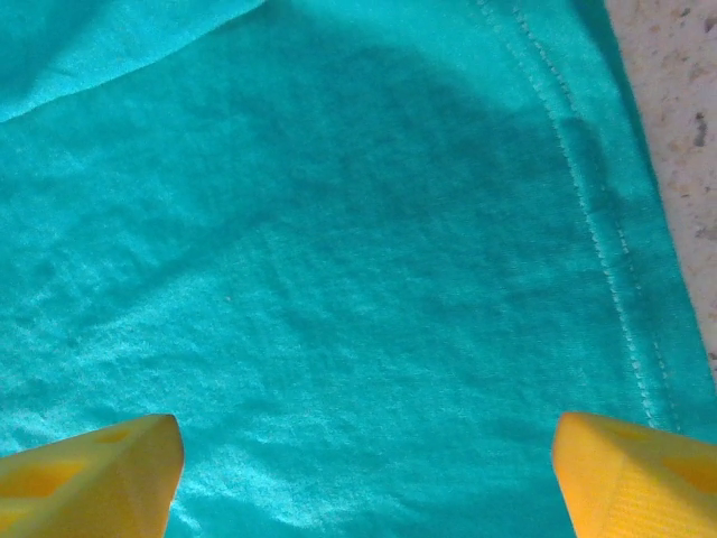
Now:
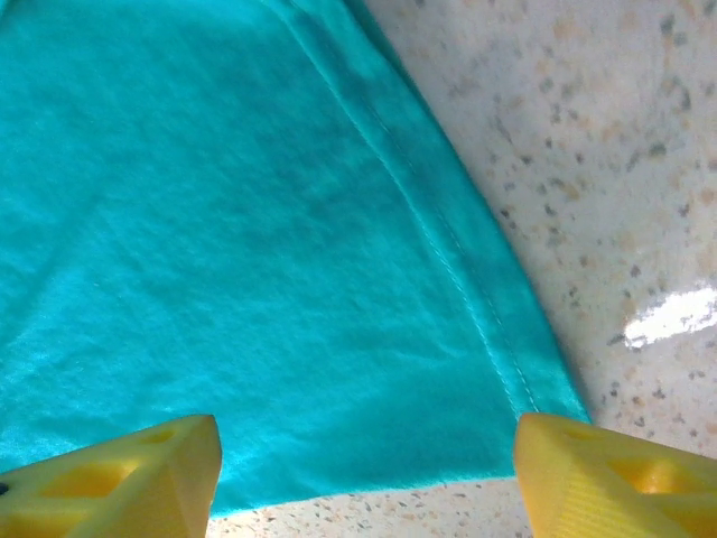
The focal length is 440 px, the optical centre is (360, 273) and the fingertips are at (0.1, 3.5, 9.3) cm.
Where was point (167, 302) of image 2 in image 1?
[305, 337]
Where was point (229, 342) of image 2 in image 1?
[363, 394]
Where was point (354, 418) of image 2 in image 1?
[478, 501]
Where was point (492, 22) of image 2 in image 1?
out of view
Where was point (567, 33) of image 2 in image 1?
out of view
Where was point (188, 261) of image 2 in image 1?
[347, 305]
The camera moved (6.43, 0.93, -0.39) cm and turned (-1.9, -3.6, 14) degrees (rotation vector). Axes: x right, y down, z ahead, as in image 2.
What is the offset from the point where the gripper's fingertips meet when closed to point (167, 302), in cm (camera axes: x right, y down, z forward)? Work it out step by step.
Match in image 1: (305, 337)
Lens distortion: small
With the camera's turn undone = (305, 337) rotated by (1.9, 3.6, -14) degrees = (348, 330)
Parallax in x = 348 - 167 = 181 px
Pixels from centre = 348 - 360 = -12 px
Depth = (focal length · move right - pixels from centre · move ahead) / parallax = (440 · 6.43 - (-12) · (-0.39)) / 181 = (2829.2 - 4.68) / 181 = 2824.52 / 181 = 15.6 cm
Right of the camera = (x - centre x) · depth / focal length = (167 - 360) · 15.6 / 440 = -6.8 cm
Down from the camera = (y - centre y) · depth / focal length = (302 - 273) · 15.6 / 440 = 1.0 cm
Offset = (right, down, depth) - fingertips = (-6.8, 1.0, 15.6) - (0.1, 3.5, 9.3) = (-6.9, -2.5, 6.3) cm
If I closed now, would that point be between the fingertips? no
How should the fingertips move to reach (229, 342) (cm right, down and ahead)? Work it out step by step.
Match in image 1: (363, 394)
Lens distortion: small
With the camera's turn undone = (363, 394) rotated by (1.9, 3.6, -14) degrees = (418, 371)
Parallax in x = 418 - 229 = 189 px
Pixels from centre = 418 - 360 = 58 px
Depth = (focal length · move right - pixels from centre · move ahead) / parallax = (440 · 6.43 - 58 · (-0.39)) / 189 = (2829.2 - (-22.62)) / 189 = 2851.82 / 189 = 15.1 cm
Right of the camera = (x - centre x) · depth / focal length = (229 - 360) · 15.1 / 440 = -4.5 cm
Down from the camera = (y - centre y) · depth / focal length = (342 - 273) · 15.1 / 440 = 2.4 cm
Offset = (right, down, depth) - fingertips = (-4.5, 2.4, 15.1) - (0.1, 3.5, 9.3) = (-4.6, -1.1, 5.8) cm
If I closed now, would that point be between the fingertips? no
